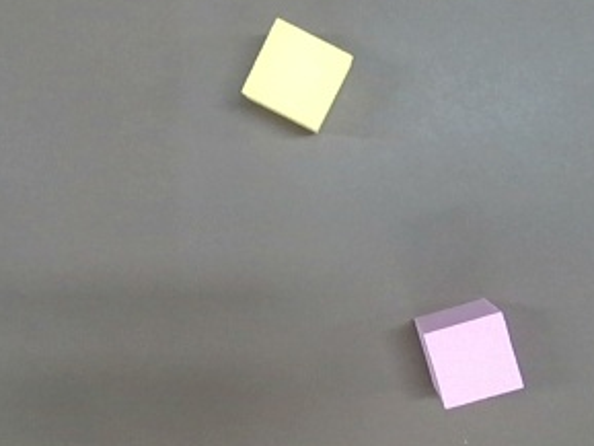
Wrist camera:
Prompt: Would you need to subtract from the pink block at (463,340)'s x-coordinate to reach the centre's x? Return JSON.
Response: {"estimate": "yes"}

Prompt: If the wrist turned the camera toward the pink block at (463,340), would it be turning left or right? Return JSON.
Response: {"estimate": "right"}

